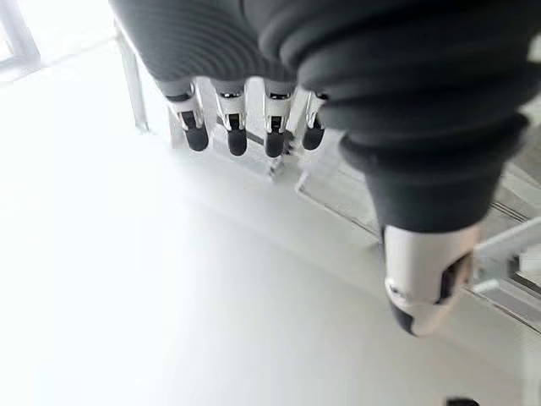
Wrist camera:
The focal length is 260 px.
Q: Okay, how far behind the spot at pixel (150,359) does the spot at pixel (256,254) sit? Measure in centimetres.
A: 26.6 cm more distance.
Q: the spot at pixel (343,102) further than 5.1 cm from cam
A: yes
Q: From the viewpoint of this shot, is the spot at pixel (326,377) under 40 cm away?
A: no
Q: depth check: the spot at pixel (322,277) vs the spot at pixel (444,154), which is farther
A: the spot at pixel (322,277)
Q: Say the depth of the spot at pixel (284,267). Measure in centimetres.
A: Approximately 111.2 cm.
Q: What's the as-the-crow-flies distance from the spot at pixel (256,254) to the spot at pixel (444,154)? Measure in centimetres.
A: Roughly 107.7 cm.
